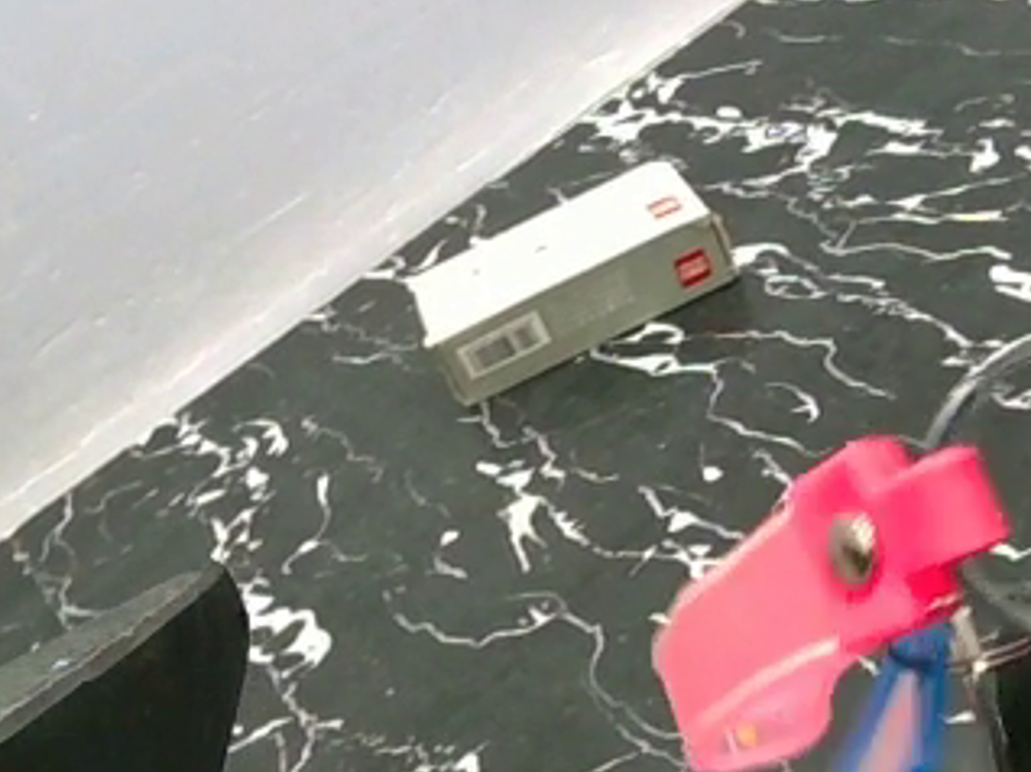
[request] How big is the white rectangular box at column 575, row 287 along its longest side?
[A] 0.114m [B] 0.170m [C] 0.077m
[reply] A
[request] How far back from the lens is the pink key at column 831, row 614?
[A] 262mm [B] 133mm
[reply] B
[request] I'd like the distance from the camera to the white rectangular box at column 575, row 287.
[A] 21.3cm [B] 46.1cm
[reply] B
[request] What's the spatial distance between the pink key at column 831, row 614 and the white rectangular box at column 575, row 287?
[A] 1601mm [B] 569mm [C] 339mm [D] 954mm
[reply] C
